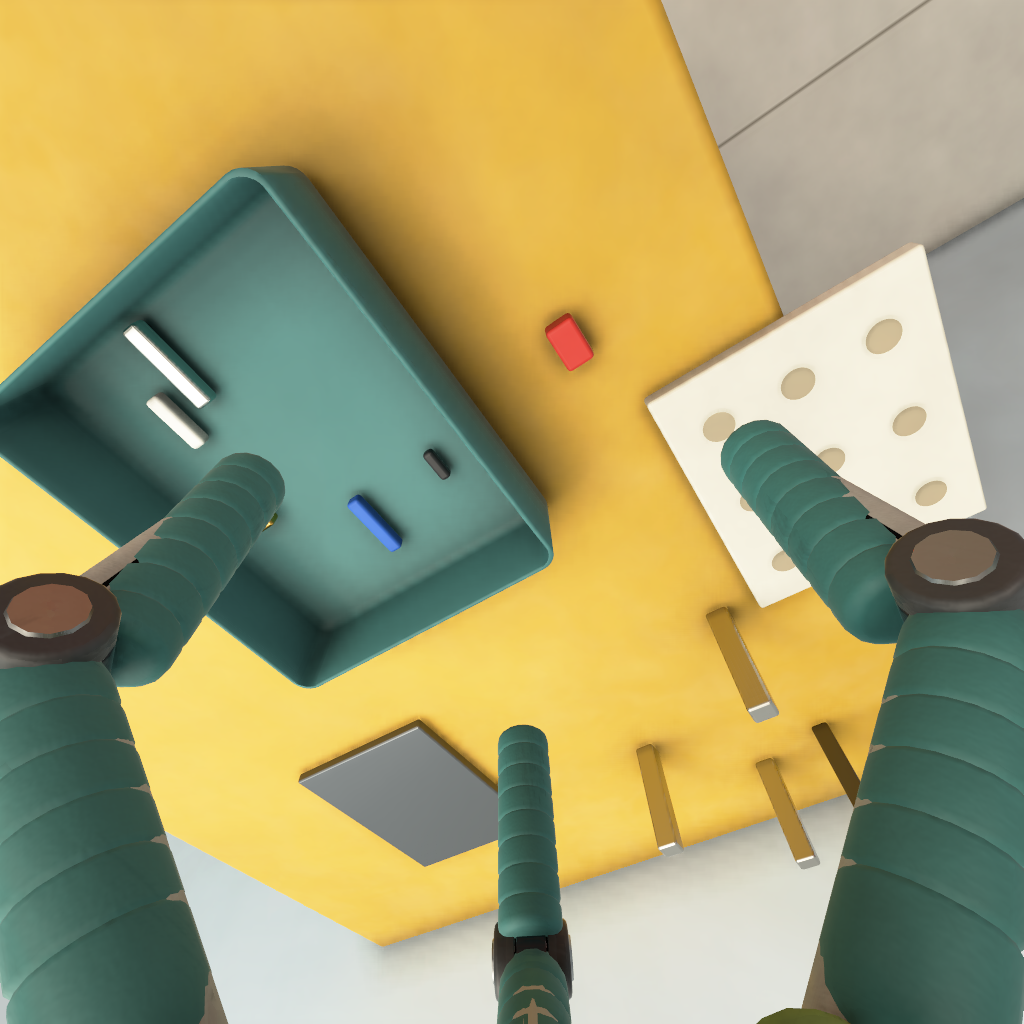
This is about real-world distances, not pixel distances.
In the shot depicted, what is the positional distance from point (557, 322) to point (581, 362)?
0.069 ft

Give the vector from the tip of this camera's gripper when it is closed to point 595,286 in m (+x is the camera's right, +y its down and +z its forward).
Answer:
(0.038, -0.116, 0.125)

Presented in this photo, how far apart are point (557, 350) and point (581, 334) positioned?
13 mm

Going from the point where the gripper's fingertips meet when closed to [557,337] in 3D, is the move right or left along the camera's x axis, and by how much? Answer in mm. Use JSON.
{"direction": "right", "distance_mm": 21}

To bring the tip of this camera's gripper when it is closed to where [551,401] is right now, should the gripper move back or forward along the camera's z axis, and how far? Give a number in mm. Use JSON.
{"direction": "forward", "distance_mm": 154}

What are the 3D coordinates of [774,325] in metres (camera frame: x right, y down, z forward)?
(0.121, -0.086, 0.259)

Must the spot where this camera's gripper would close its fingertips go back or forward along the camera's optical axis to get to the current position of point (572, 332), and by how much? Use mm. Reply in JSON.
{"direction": "forward", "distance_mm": 124}

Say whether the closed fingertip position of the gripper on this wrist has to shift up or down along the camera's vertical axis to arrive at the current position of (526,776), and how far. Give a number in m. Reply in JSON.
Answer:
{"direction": "down", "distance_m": 0.052}

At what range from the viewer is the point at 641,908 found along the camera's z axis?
0.50 meters

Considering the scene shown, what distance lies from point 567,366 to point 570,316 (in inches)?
0.86

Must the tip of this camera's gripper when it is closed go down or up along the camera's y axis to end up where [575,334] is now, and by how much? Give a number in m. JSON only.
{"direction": "up", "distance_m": 0.094}

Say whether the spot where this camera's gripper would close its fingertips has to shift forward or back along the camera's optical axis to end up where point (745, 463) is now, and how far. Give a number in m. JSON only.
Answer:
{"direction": "back", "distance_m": 0.028}

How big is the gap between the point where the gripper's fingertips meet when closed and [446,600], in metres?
0.18

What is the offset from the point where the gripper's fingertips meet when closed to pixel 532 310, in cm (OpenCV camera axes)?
(1.0, -10.7, 13.0)

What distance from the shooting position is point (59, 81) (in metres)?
0.21

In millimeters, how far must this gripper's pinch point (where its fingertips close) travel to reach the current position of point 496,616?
236

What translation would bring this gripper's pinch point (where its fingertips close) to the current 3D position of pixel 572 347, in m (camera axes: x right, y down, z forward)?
(0.028, -0.089, 0.127)

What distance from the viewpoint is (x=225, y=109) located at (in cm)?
21.7

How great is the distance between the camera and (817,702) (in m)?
0.41

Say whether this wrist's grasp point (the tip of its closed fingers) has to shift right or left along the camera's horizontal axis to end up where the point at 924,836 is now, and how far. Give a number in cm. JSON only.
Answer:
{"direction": "right", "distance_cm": 3.6}
